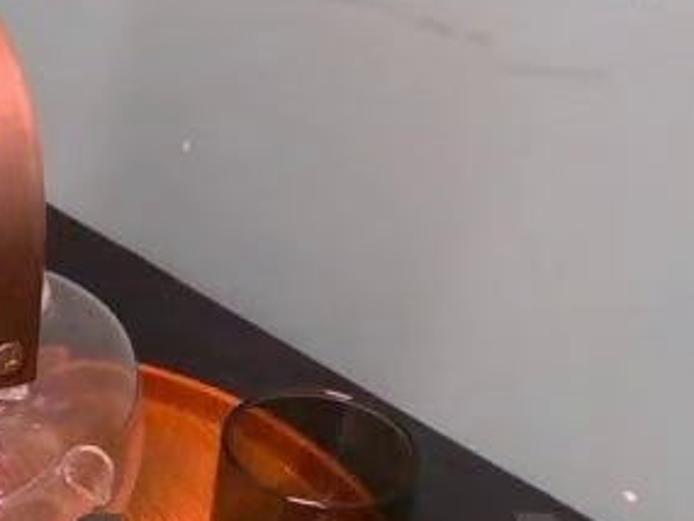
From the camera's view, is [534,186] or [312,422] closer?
[312,422]

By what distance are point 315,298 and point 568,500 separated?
0.165m

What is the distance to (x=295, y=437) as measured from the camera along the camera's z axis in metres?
0.340

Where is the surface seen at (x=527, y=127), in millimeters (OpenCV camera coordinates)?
(76, -57, 415)

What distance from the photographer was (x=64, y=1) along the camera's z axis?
2.005 feet

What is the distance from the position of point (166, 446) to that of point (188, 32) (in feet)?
0.825

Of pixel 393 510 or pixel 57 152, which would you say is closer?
pixel 393 510

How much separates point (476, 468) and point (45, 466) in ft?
0.723

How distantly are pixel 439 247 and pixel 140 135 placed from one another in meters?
0.226

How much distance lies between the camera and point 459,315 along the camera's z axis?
0.458 metres

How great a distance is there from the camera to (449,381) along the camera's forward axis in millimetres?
469

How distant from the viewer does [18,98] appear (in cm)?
25.0

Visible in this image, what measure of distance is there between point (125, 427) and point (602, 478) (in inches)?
8.62

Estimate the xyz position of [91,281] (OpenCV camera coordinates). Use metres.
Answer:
(-0.151, 0.012, 0.556)

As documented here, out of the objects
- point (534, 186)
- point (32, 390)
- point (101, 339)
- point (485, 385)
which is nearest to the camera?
point (32, 390)

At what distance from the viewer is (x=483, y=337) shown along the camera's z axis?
1.480ft

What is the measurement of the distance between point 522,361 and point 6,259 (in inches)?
10.18

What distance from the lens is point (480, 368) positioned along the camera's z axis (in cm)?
45.6

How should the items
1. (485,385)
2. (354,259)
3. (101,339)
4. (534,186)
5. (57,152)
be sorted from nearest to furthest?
(101,339) → (534,186) → (485,385) → (354,259) → (57,152)

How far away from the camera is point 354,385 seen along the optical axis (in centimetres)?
50.2

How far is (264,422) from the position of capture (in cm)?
33.3

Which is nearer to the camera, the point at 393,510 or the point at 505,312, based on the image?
the point at 393,510

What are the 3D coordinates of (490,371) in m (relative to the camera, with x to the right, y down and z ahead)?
(0.066, 0.052, 0.452)
